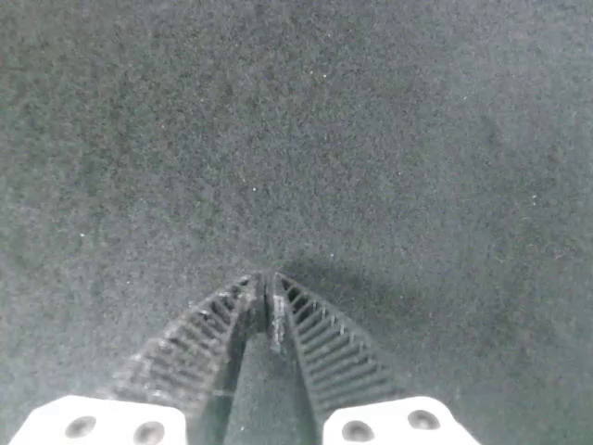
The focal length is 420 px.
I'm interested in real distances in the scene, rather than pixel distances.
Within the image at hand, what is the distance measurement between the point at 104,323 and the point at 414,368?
0.342 feet

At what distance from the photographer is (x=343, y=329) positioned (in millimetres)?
101

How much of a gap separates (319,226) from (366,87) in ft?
0.166

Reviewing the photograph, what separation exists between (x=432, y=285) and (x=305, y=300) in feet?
0.174

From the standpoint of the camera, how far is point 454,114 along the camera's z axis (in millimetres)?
147

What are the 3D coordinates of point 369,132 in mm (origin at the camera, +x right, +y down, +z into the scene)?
(27, -29, 144)

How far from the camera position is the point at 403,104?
14.5 cm

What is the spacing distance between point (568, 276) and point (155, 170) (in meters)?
0.147

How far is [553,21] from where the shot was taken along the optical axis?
0.153 meters

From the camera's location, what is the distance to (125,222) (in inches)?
5.37

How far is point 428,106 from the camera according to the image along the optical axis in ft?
0.480

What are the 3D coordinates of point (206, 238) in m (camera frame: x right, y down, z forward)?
(-0.028, 0.007, 0.139)

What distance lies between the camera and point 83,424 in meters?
0.071

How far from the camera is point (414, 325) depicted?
14.4 cm

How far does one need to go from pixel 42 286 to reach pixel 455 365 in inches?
5.47

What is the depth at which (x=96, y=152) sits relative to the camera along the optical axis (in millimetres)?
137

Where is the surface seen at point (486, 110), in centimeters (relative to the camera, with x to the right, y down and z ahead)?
(6.9, -3.7, 14.8)
